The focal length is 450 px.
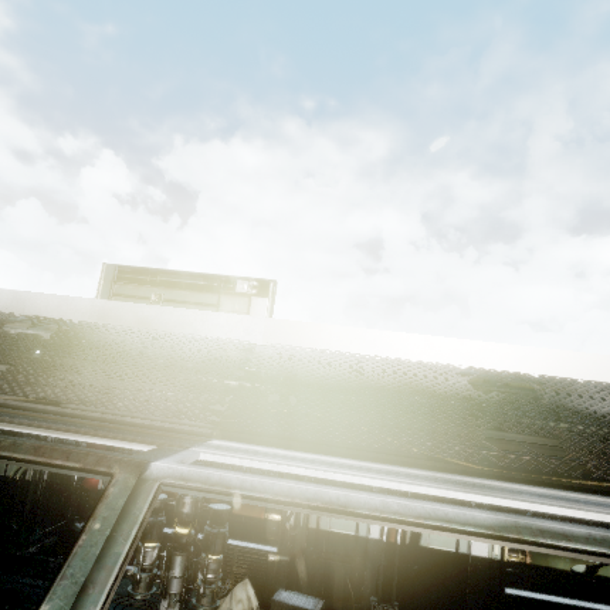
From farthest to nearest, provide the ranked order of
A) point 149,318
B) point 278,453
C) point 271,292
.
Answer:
point 271,292
point 149,318
point 278,453

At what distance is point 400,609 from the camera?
314 inches

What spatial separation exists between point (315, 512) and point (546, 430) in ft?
6.07

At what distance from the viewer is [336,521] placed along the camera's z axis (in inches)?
329

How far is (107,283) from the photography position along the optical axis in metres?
6.81

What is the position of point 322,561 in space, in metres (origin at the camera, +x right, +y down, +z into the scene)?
(0.31, 4.77, 8.25)

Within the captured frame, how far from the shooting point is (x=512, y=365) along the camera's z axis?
11.6ft

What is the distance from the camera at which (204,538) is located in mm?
7057

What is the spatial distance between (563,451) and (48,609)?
2638 mm

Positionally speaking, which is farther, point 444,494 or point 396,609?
point 396,609

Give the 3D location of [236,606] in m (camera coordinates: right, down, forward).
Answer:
(-1.18, 5.15, 7.51)

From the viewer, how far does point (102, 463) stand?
173cm

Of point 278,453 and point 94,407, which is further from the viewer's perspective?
point 94,407

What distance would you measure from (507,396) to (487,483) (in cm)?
101

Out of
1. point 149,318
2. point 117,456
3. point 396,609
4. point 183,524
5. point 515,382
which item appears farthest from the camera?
point 396,609

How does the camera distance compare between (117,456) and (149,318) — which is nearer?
(117,456)

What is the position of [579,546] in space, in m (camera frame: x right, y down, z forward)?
(0.92, 0.82, 1.52)

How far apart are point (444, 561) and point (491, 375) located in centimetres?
635

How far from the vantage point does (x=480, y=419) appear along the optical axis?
112 inches

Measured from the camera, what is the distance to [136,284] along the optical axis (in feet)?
22.2

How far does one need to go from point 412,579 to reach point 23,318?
7.76 m

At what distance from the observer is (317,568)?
27.0 ft

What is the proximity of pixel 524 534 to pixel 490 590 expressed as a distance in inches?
317
